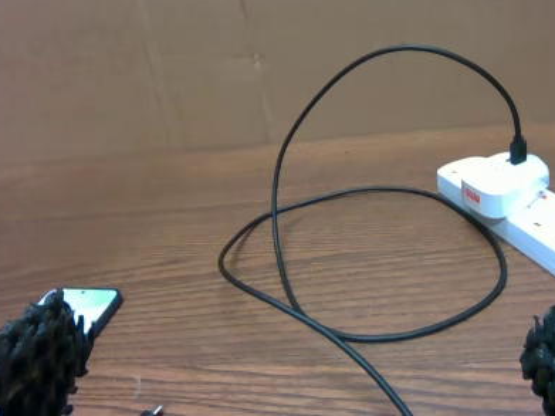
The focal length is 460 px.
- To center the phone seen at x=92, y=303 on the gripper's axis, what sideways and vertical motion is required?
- left by 19.0 cm and down by 19.8 cm
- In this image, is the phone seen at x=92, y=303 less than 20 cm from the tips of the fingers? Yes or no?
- no
